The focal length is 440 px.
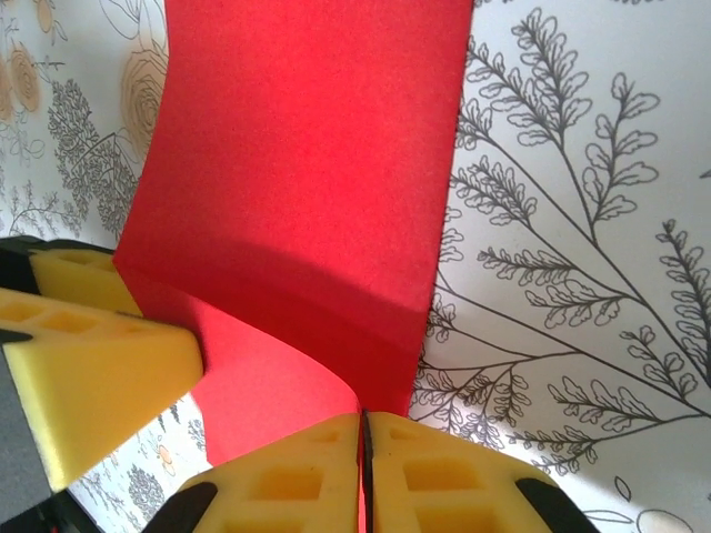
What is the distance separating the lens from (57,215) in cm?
21.8

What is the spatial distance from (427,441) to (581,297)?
0.038m

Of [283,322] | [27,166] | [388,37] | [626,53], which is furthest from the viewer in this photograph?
[27,166]

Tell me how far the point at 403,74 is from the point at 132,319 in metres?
0.090

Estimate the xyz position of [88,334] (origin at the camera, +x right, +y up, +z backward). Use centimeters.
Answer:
(-6.2, -1.6, -9.9)

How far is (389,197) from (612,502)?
3.01 inches

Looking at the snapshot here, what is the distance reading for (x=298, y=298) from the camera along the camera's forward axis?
116 millimetres

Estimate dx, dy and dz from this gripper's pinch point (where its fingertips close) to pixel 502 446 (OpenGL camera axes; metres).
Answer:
(0.031, -0.005, -0.003)

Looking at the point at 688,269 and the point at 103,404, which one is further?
the point at 103,404

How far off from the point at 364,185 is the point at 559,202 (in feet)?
0.135

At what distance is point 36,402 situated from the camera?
3.47 inches

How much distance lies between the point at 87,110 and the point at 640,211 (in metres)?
0.191

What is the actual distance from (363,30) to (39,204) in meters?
0.222

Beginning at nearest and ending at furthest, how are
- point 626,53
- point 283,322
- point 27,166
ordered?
point 626,53 < point 283,322 < point 27,166

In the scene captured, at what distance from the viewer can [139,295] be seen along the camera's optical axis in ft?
0.441

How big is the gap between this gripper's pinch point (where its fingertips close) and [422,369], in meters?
0.021

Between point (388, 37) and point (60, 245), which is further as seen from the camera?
point (60, 245)

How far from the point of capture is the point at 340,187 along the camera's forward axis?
0.335ft

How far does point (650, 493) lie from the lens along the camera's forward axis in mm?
80

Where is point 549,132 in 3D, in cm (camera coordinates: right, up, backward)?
(3.3, 2.3, -7.4)

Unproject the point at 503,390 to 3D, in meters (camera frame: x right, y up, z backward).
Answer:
(0.031, -0.027, -0.093)

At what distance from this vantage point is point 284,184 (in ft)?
0.363

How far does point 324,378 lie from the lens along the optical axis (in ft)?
0.383

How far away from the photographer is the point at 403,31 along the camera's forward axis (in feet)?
0.276

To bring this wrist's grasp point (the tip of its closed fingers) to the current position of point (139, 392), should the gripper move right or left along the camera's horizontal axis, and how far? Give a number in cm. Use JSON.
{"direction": "left", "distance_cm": 5.5}

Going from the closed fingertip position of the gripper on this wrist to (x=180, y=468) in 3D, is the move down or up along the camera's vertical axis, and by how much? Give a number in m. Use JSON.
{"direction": "down", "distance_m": 0.063}

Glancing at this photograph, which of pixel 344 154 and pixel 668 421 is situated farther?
pixel 344 154
